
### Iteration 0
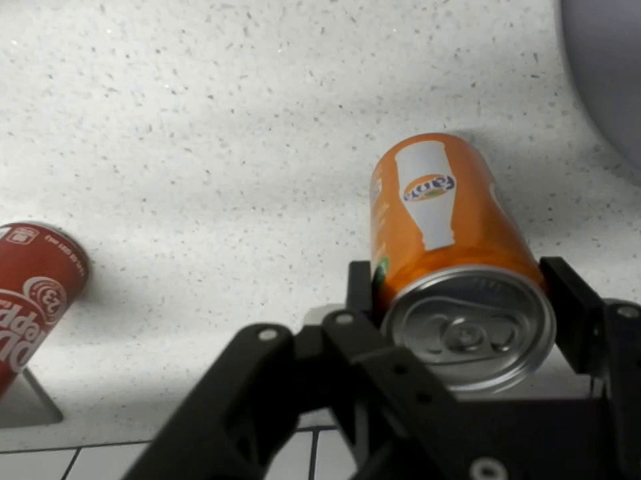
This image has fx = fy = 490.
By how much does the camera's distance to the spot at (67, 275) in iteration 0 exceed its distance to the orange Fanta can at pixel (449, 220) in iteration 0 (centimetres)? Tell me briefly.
By about 13.7 centimeters.
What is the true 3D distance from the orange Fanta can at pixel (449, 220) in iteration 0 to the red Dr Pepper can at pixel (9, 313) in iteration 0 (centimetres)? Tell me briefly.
That's roughly 21.8 centimeters.

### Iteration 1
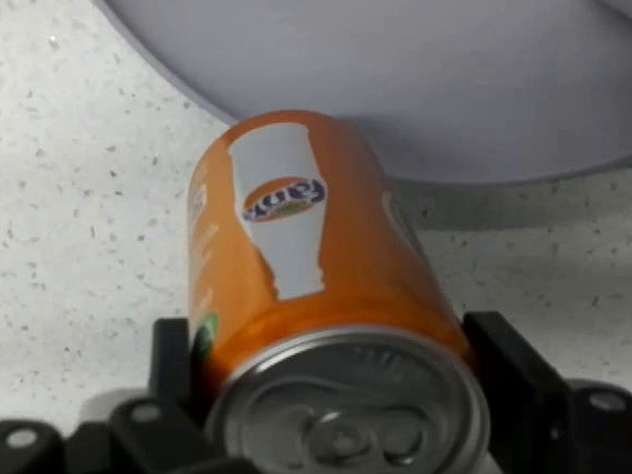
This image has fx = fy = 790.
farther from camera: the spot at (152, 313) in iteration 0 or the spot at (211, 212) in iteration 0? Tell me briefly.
The spot at (152, 313) in iteration 0 is further.
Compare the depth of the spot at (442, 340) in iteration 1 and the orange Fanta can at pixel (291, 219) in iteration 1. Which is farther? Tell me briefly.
That's the orange Fanta can at pixel (291, 219) in iteration 1.
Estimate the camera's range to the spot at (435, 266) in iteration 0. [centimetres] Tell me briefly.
13.7 centimeters from the camera.
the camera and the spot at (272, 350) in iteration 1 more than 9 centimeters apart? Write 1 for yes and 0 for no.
1
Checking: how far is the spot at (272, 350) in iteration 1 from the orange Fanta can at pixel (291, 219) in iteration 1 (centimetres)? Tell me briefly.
I'd say 3.9 centimeters.
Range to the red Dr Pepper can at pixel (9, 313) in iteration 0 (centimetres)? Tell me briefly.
Estimated at 25.0 centimeters.
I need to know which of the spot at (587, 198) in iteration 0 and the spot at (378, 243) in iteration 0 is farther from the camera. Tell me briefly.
It's the spot at (587, 198) in iteration 0.
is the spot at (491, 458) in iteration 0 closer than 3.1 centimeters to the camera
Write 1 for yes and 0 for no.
0
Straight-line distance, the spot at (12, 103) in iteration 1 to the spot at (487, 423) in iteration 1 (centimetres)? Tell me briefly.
roughly 18.1 centimeters
